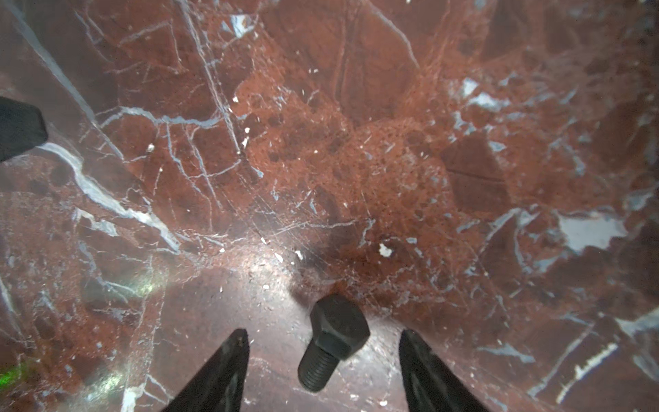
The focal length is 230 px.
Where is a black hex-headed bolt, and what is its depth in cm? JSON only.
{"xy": [335, 340], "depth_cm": 9.3}
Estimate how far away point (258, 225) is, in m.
0.123
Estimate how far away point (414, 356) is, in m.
0.079
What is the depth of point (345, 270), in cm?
11.4
